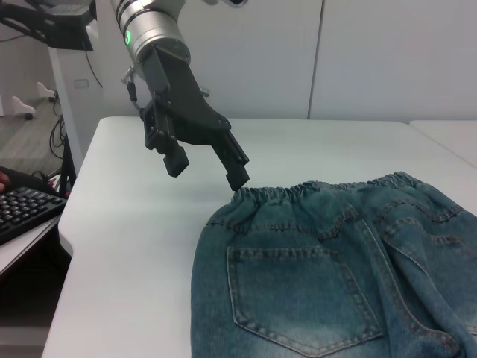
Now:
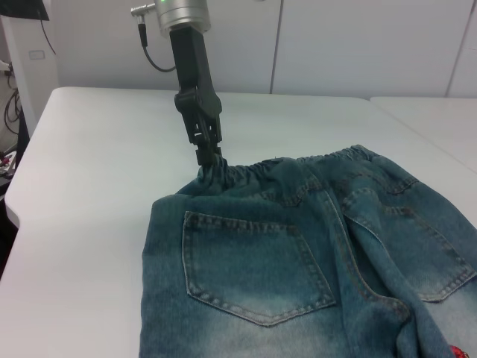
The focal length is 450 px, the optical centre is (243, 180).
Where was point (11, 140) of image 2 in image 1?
[55, 164]
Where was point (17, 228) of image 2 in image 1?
[70, 256]
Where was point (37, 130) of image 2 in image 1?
[86, 159]
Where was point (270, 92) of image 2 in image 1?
[308, 117]
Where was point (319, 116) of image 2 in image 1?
[357, 141]
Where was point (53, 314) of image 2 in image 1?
[107, 340]
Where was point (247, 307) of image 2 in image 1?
[294, 338]
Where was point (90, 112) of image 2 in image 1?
[135, 141]
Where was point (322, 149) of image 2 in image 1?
[362, 175]
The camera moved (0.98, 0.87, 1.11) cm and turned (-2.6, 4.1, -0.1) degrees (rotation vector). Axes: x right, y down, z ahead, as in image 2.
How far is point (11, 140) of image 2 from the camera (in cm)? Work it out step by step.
In image 1: (55, 164)
Lens distortion: small
With the camera's turn undone = (55, 164) rotated by (2.6, -4.1, 0.1) degrees = (15, 142)
Parallax in x = 15 - 11 = 4 px, too small to triangulate
Depth ≈ 211.3 cm
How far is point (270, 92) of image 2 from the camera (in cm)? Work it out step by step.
In image 1: (308, 117)
Lens distortion: small
With the camera's turn undone = (308, 117) rotated by (2.6, -4.1, 0.1) degrees = (276, 97)
Parallax in x = 276 - 270 = 6 px, too small to triangulate
Depth ≈ 88.3 cm
